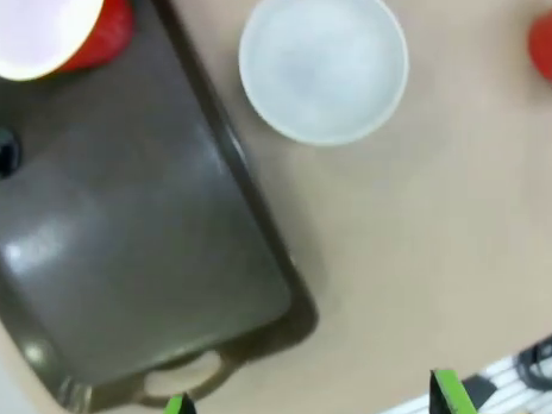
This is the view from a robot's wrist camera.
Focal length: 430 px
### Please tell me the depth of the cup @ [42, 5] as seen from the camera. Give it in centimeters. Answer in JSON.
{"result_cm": 22.1}

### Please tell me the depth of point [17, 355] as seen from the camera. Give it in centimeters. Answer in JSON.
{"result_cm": 38.4}

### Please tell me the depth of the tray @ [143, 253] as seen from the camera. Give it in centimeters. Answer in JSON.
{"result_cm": 35.3}

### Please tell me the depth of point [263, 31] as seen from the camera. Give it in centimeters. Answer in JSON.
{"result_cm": 29.8}

